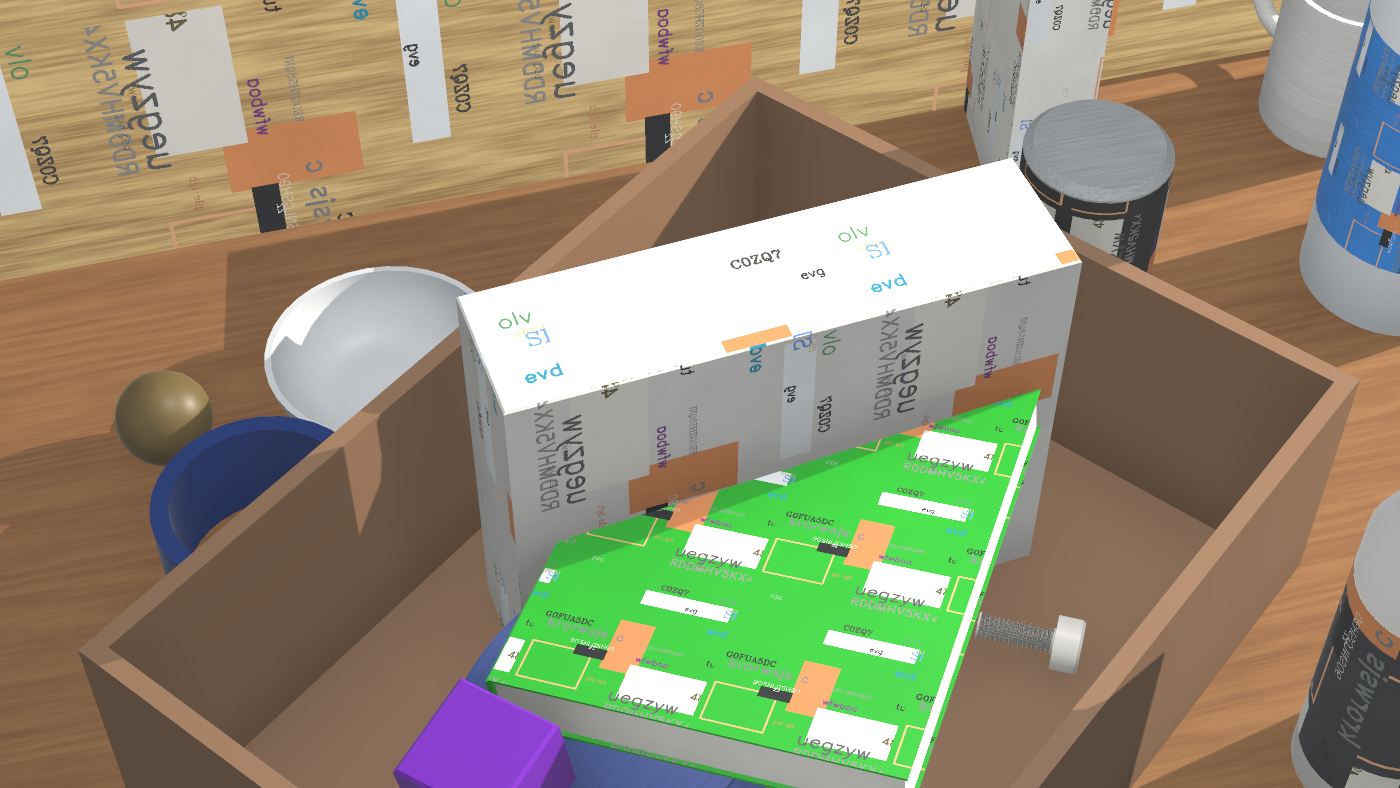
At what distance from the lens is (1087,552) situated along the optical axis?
0.980 m

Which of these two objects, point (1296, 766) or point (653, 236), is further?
point (653, 236)

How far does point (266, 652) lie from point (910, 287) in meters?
0.293

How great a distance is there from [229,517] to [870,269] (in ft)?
1.078

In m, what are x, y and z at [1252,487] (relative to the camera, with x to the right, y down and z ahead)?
(0.209, 0.035, 0.853)

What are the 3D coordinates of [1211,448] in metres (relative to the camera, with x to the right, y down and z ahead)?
(0.218, 0.023, 0.958)

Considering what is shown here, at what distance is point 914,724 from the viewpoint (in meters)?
0.781

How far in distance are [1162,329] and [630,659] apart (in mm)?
277

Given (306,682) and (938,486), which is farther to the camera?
(306,682)

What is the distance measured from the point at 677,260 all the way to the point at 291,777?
263 mm

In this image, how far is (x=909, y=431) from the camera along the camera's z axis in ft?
2.894

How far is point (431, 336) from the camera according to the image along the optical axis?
1059mm

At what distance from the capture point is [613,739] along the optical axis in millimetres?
813

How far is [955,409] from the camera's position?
0.883m

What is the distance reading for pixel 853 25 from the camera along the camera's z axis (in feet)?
4.729

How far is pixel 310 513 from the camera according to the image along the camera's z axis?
34.22 inches

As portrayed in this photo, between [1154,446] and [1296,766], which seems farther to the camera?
[1154,446]
